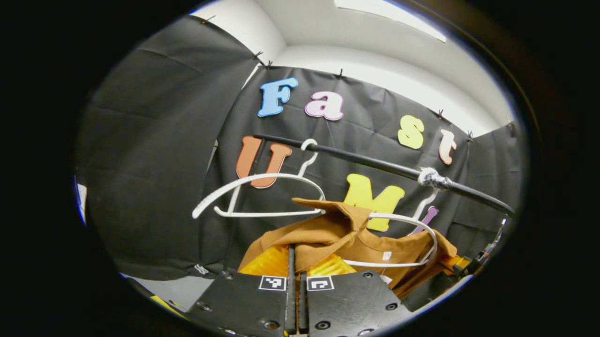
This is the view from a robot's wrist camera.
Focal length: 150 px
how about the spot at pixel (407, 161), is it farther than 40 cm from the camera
yes
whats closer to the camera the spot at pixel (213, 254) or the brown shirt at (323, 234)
From the camera's viewpoint, the closer of the spot at pixel (213, 254) and the brown shirt at (323, 234) is the brown shirt at (323, 234).
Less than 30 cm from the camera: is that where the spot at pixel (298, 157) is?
no
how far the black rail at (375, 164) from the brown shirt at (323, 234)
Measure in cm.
The estimated distance from the brown shirt at (323, 234) to the black rail at (375, 164) is 13.7 cm.
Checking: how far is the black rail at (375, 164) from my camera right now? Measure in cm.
From the lens, the black rail at (375, 164) is about 19.9 cm away.
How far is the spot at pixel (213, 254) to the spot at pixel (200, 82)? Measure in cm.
Taking depth into account, the spot at pixel (213, 254) and the spot at pixel (200, 82) are 122.2 cm apart.
